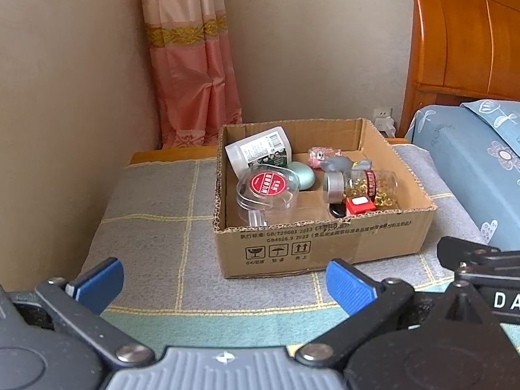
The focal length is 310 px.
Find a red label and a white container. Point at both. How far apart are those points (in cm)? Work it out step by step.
Red label: at (269, 184), depth ≈ 38.4 cm
White container: at (269, 146), depth ≈ 40.8 cm
Gap across the image ≈ 5.0 cm
Depth gap = 40.8 − 38.4 = 2.4 cm
Total distance = √(gap across the image² + depth gap²) = √(5.0² + 2.4²) = 5.5 cm
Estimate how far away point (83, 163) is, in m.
0.50
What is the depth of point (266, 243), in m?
0.31
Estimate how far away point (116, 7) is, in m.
0.60
